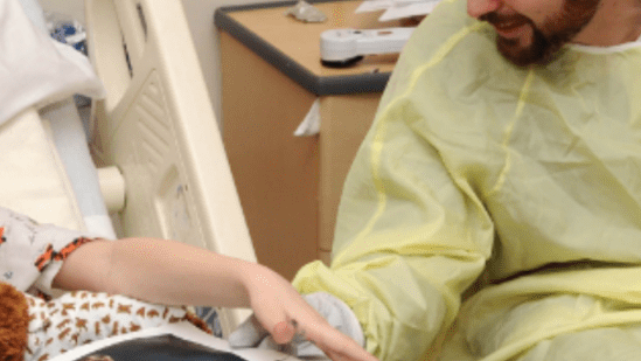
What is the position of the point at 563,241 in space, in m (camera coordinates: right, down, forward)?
(0.28, 0.07, 1.30)

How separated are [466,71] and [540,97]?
0.30ft

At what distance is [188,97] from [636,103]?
53 centimetres

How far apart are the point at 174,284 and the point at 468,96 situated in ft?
1.43

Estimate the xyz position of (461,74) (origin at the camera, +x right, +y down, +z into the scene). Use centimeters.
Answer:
(17, -13, 132)

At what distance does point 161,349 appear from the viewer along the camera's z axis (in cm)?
104

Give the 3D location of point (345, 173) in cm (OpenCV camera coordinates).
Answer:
(4, -1, 165)

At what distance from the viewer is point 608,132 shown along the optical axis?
1.29 meters

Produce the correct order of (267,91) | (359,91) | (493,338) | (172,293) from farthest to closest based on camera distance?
(267,91), (359,91), (493,338), (172,293)

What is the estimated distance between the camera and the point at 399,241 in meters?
1.24

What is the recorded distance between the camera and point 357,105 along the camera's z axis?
1.64m

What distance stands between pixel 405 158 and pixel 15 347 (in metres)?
0.50

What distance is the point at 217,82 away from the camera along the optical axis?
218cm

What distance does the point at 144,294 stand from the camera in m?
1.15

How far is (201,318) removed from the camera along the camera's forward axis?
1.30 metres

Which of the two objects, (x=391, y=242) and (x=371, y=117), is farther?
(x=371, y=117)

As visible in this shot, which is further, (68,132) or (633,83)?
(68,132)

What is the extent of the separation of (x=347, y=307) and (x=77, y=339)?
28 centimetres

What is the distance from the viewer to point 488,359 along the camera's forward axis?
51.6 inches

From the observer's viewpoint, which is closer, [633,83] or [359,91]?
[633,83]

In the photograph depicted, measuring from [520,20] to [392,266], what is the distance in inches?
12.5

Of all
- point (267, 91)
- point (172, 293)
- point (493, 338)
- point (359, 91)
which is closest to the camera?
point (172, 293)

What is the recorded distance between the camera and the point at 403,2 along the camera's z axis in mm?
1878
